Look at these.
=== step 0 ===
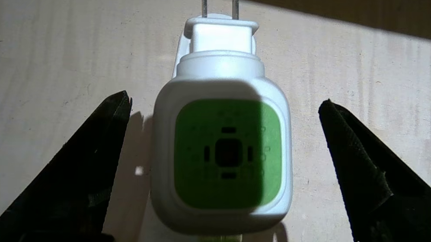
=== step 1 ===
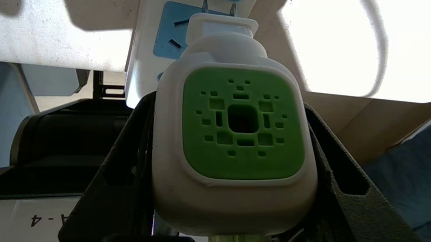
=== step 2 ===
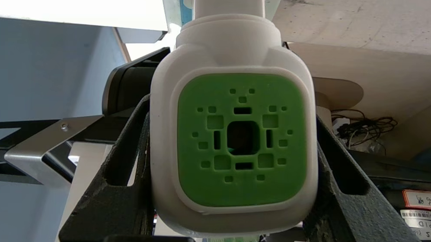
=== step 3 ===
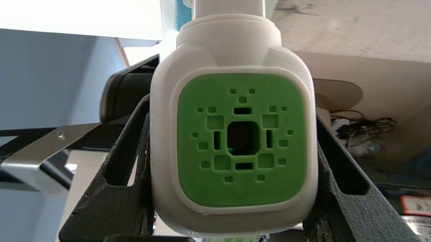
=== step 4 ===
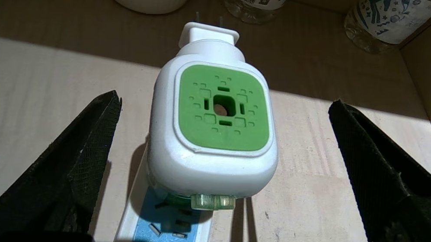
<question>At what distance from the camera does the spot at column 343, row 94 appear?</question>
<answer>approximately 0.303 m</answer>
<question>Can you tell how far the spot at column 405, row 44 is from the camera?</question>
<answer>approximately 0.367 m</answer>
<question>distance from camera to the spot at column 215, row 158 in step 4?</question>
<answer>approximately 0.100 m</answer>
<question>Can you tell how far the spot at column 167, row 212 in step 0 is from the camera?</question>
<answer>approximately 0.095 m</answer>
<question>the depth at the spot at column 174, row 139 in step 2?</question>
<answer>approximately 0.088 m</answer>
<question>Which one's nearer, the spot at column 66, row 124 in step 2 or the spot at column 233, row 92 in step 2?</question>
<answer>the spot at column 233, row 92 in step 2</answer>
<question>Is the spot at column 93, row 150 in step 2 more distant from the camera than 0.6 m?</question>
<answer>no</answer>
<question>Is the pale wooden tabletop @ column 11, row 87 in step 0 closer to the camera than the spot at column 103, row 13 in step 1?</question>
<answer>no</answer>
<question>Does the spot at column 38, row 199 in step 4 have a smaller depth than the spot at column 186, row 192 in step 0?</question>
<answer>yes</answer>
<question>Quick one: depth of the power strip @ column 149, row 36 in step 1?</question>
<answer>approximately 0.167 m</answer>
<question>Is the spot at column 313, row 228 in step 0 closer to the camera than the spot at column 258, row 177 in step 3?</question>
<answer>no</answer>
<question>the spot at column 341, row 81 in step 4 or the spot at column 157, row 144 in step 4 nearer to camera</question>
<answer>the spot at column 157, row 144 in step 4</answer>
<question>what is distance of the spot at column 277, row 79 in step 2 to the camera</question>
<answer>approximately 0.092 m</answer>
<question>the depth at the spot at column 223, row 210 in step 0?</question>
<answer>approximately 0.094 m</answer>
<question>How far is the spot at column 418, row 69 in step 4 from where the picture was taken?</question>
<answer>approximately 0.346 m</answer>
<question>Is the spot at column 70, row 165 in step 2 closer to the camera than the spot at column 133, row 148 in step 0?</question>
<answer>no</answer>
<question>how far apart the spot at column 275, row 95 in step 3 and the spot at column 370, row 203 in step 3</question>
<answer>approximately 0.045 m</answer>
